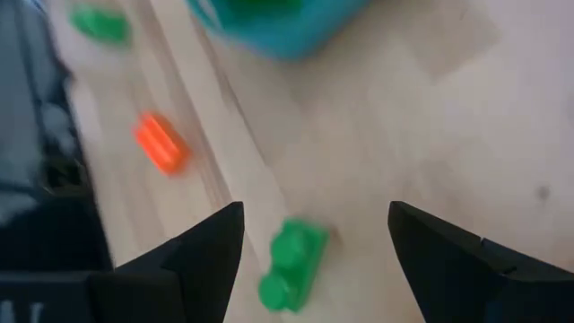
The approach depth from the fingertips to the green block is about 6.6 centimetres.
